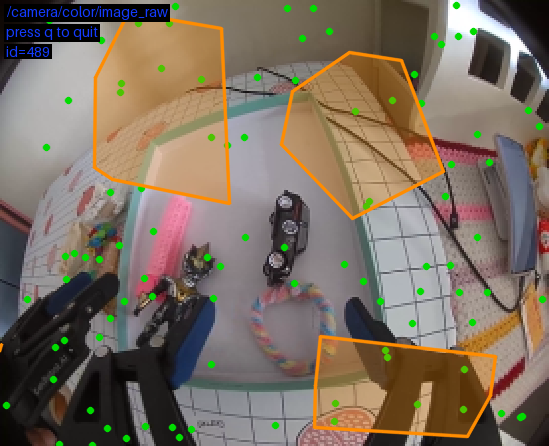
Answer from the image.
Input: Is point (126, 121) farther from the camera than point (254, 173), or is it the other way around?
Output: Point (126, 121).
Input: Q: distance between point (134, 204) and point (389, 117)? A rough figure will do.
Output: 33 cm.
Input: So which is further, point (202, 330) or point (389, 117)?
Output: Point (389, 117).
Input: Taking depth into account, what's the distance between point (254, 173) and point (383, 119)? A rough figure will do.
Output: 18 cm.
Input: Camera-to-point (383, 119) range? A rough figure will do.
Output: 21 cm.
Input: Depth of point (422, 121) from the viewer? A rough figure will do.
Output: 17 cm.
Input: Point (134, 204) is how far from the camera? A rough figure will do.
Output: 20 cm.
